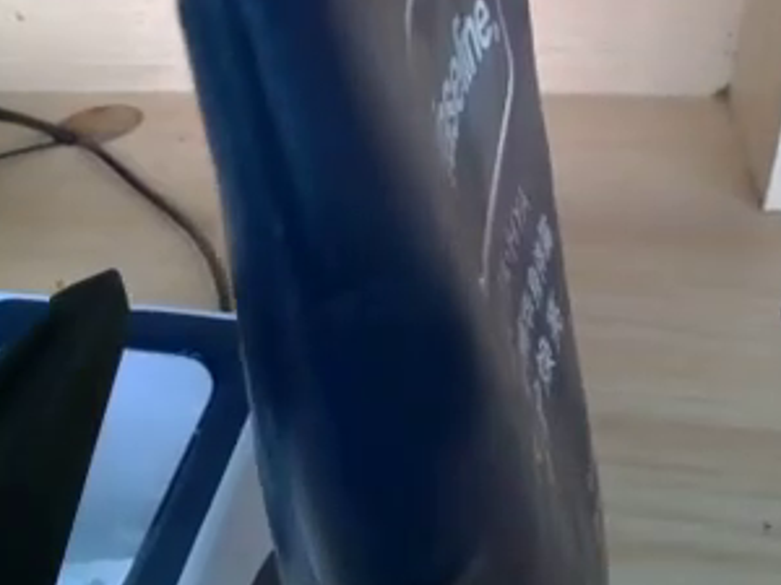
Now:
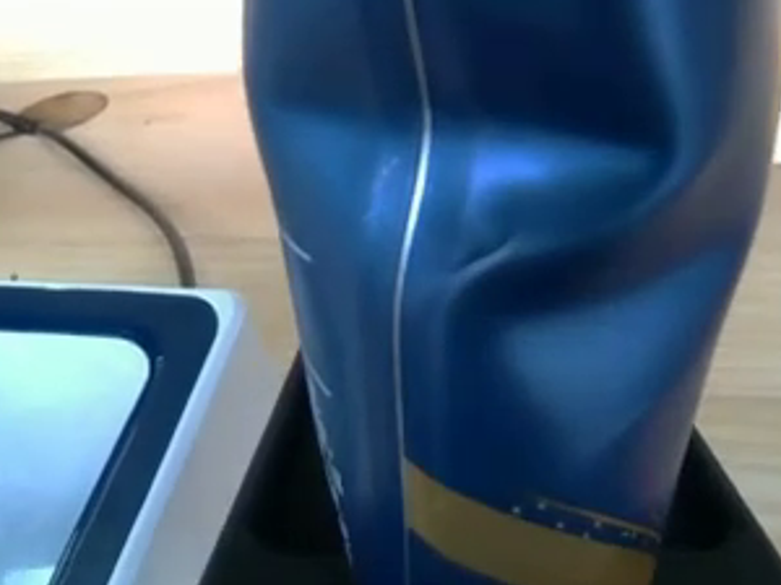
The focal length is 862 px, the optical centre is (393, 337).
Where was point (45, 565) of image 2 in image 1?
[125, 556]
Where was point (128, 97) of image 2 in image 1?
[162, 114]
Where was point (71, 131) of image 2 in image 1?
[109, 144]
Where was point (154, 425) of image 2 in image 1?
[219, 433]
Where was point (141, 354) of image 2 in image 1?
[204, 370]
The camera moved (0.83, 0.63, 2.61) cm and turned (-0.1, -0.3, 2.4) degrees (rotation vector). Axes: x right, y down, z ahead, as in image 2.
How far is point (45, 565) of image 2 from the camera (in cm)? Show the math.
In image 1: (125, 556)
Lens distortion: small
Corrected for the turn = (125, 556) rotated by (0.1, 0.3, -2.4) degrees = (139, 565)
Disparity in x = 139 − 45 = 94 px
Pixels from centre = 139 − 393 = -254 px
Depth = (focal length × move right − pixels from centre × move ahead) / disparity = (862 × 0.83 − (-254) × 2.61) / 94 = (715.46 − (-662.94)) / 94 = 1378.4 / 94 = 14.7 cm
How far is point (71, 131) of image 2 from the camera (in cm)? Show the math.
In image 1: (109, 144)
Lens distortion: small
Corrected for the turn = (109, 144) rotated by (0.1, 0.3, -2.4) degrees = (106, 155)
Disparity in x = 106 − 71 = 35 px
Pixels from centre = 106 − 393 = -287 px
Depth = (focal length × move right − pixels from centre × move ahead) / disparity = (862 × 0.83 − (-287) × 2.61) / 35 = (715.46 − (-749.07)) / 35 = 1464.53 / 35 = 41.8 cm
